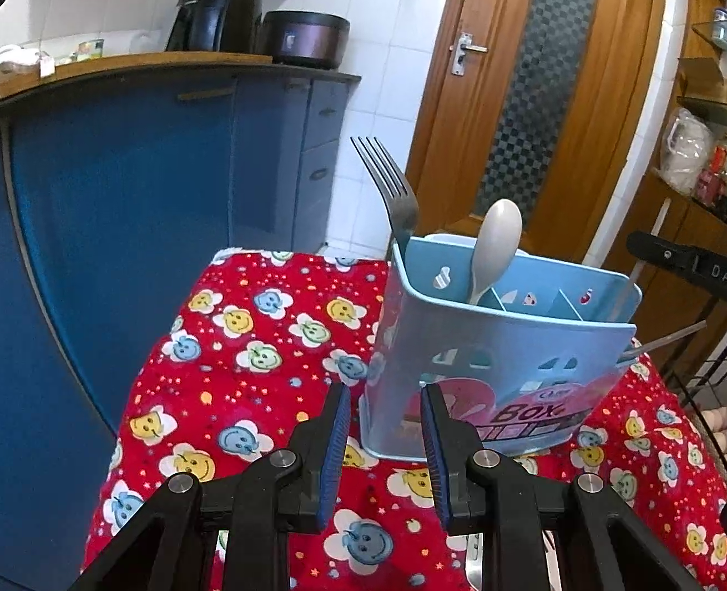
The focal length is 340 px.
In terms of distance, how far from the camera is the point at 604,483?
0.186 feet

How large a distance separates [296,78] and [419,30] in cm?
62.5

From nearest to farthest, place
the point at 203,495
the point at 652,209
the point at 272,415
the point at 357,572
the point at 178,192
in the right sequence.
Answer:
the point at 203,495
the point at 357,572
the point at 272,415
the point at 178,192
the point at 652,209

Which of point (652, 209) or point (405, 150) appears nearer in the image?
point (652, 209)

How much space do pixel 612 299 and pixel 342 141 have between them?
4.312 ft

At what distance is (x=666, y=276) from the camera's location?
2.456 ft

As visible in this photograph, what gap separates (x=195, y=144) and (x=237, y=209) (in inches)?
9.41

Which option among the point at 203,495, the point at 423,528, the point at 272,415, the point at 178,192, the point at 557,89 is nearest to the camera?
the point at 203,495

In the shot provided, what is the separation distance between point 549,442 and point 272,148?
853 mm

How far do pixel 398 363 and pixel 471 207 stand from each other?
1.296 meters

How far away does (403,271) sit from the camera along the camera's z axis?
15.8cm

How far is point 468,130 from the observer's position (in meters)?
1.163

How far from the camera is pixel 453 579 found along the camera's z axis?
0.480 ft

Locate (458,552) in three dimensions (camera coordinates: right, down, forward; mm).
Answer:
(55, 157, 160)

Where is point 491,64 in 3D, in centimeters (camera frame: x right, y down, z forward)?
(45.4, -86.3, 99.4)

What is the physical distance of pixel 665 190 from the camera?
790 millimetres

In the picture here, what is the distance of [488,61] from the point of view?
99.1cm

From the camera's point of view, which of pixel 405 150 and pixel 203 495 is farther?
pixel 405 150

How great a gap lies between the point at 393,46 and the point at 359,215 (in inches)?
29.60

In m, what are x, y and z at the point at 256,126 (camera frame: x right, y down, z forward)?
(-0.250, -0.383, 0.689)

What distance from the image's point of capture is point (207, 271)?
368 mm

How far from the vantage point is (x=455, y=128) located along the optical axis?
1171 mm

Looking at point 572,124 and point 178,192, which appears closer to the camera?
point 178,192
